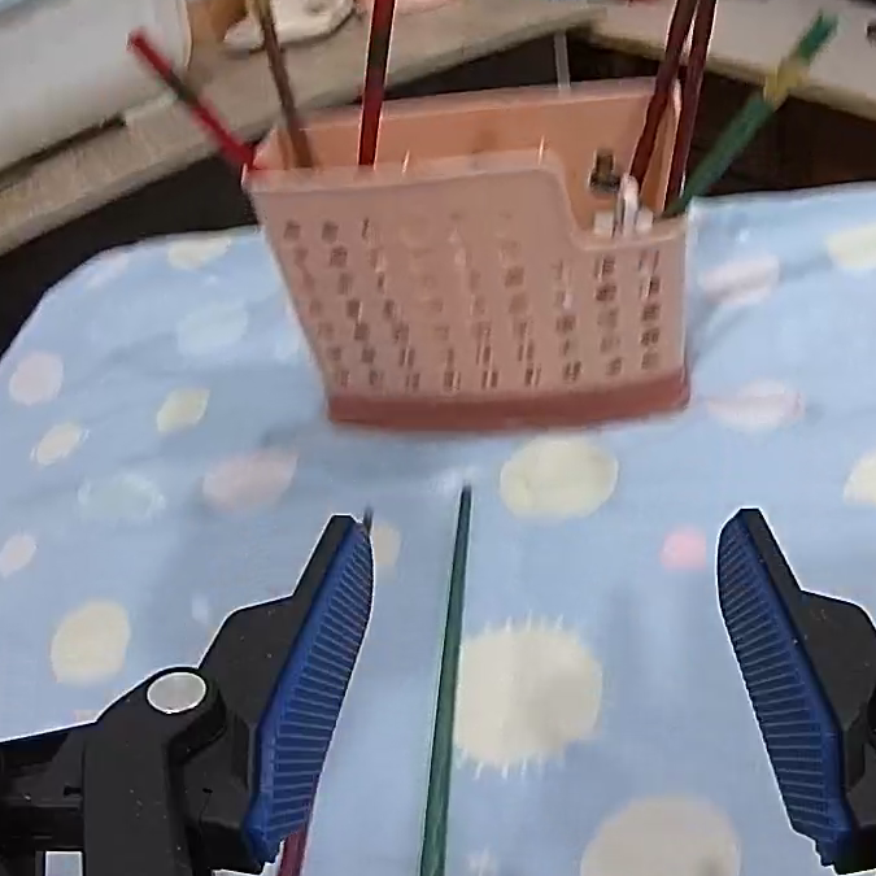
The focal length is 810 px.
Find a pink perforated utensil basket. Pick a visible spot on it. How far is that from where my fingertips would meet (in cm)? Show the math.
Where the fingertips would meet: pixel (552, 559), depth ≈ 12.9 cm
Pink perforated utensil basket: pixel (449, 275), depth ≈ 34.2 cm
Ahead = object depth − fingertip depth = 34.2 − 12.9 = 21.3 cm
Right of the fingertips ≈ -4.2 cm
Down from the fingertips ≈ -6.3 cm
Total distance = √(ahead² + right² + down²) = √(21.3² + (-4.2)² + (-6.3)²) = 22.6 cm
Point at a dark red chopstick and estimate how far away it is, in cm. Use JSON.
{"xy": [232, 146], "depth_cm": 31.2}
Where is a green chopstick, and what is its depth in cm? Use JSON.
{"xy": [457, 579], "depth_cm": 32.3}
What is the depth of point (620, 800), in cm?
23.9
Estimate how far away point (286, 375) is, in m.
0.444
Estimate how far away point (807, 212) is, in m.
0.495
